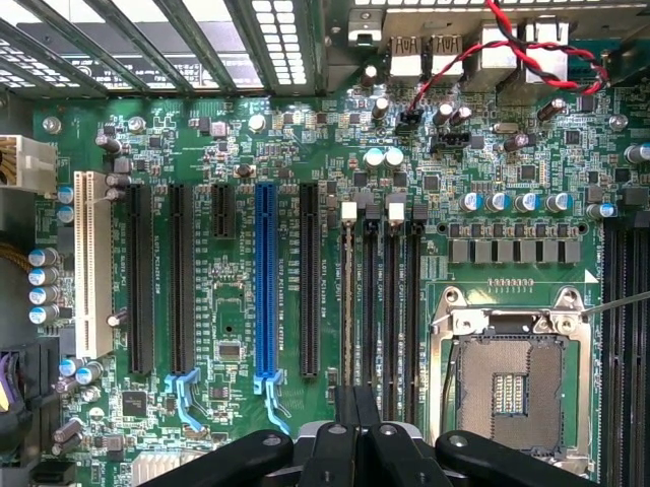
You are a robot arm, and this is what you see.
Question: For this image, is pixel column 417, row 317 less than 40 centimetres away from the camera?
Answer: Yes

